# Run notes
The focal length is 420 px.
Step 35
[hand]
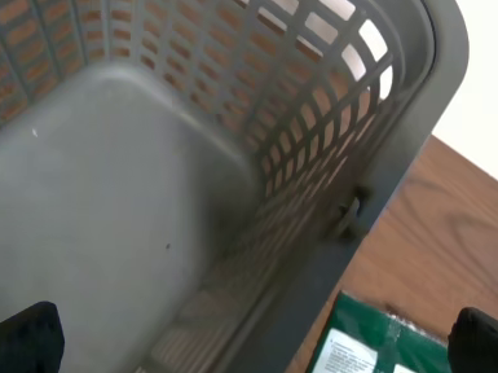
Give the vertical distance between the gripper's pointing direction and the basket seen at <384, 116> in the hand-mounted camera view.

0.006 m up

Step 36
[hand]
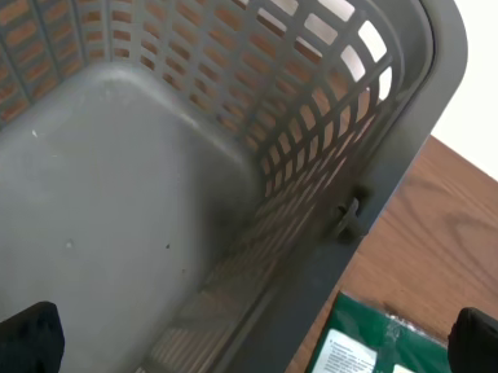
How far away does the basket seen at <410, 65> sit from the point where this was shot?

0.236 m

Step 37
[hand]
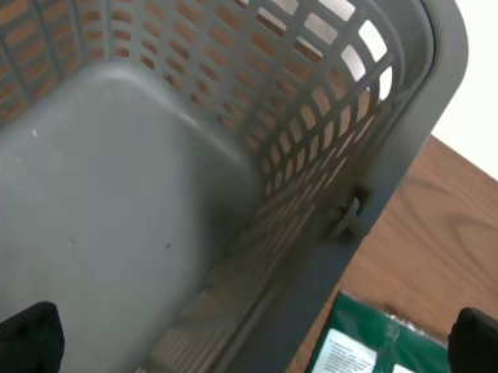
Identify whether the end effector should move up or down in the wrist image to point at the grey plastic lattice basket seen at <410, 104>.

Up

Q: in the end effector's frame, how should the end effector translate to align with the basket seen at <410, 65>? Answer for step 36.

0.086 m to the right / 0.027 m up

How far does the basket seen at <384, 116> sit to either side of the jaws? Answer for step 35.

0.066 m to the right

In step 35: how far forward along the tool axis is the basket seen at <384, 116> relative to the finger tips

0.140 m

